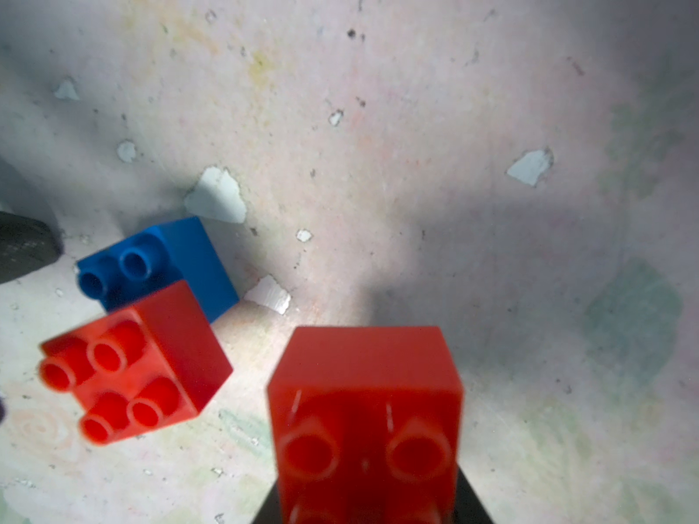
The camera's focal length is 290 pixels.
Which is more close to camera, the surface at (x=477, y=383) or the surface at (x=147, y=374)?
The surface at (x=147, y=374)

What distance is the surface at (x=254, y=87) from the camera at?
9.1 centimeters

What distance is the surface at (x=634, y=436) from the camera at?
10.6 centimeters

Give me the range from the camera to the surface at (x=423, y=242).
9.7 centimeters

